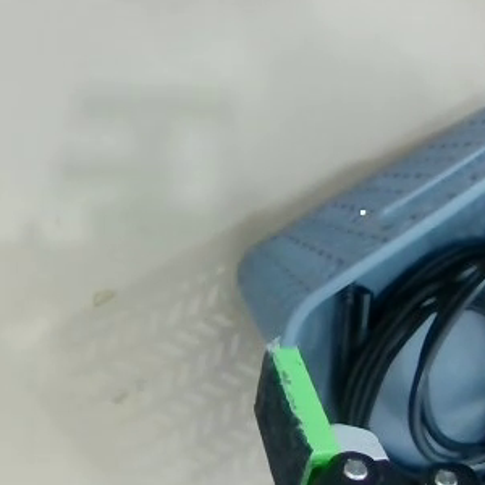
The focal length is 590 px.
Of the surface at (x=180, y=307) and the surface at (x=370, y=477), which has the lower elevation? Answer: The surface at (x=180, y=307)
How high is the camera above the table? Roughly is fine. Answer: 0.31 m
